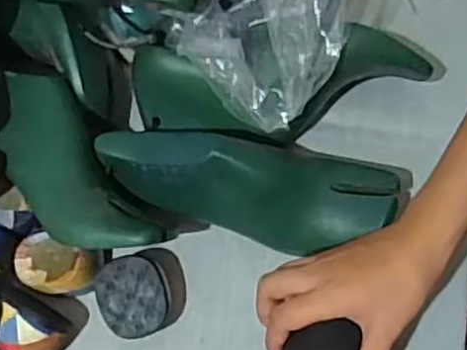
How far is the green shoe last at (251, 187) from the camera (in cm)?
51.7
